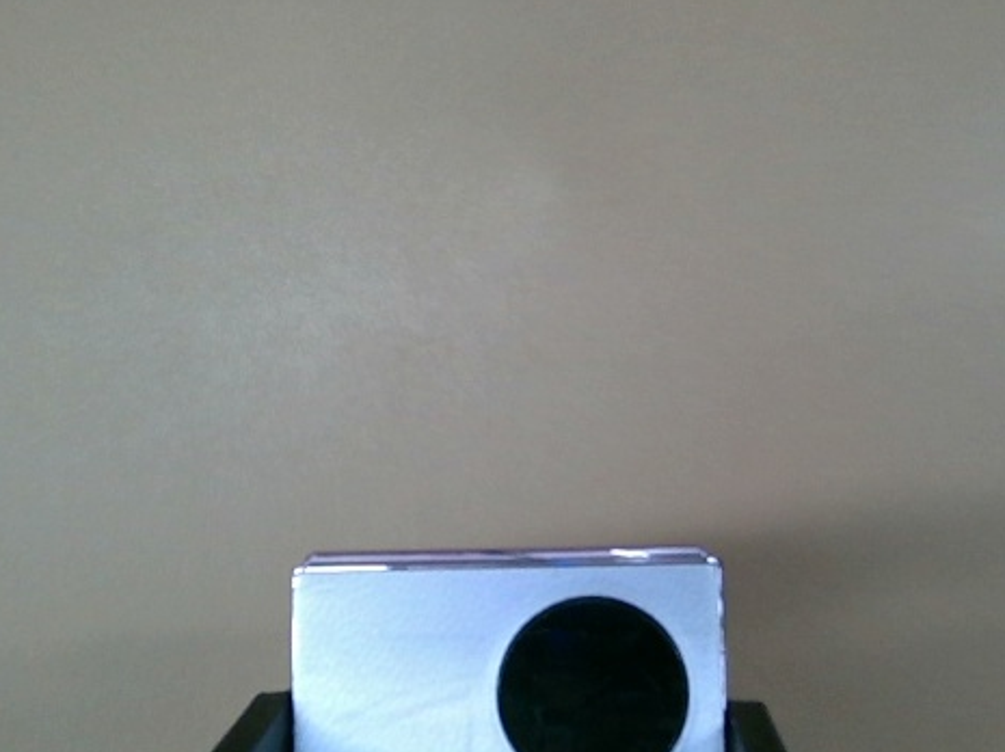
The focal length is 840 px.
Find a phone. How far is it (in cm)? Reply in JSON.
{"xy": [513, 709], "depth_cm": 14.1}
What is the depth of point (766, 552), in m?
0.32
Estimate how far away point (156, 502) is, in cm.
30.8
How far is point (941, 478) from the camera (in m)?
0.32
